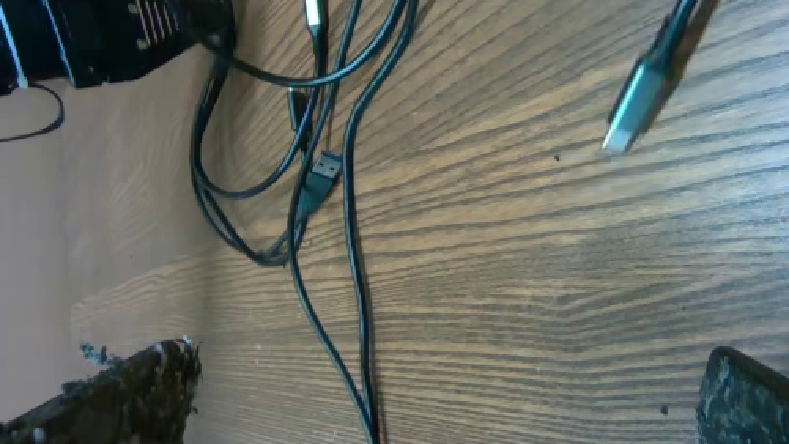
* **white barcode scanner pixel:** Not in frame
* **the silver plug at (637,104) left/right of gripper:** right
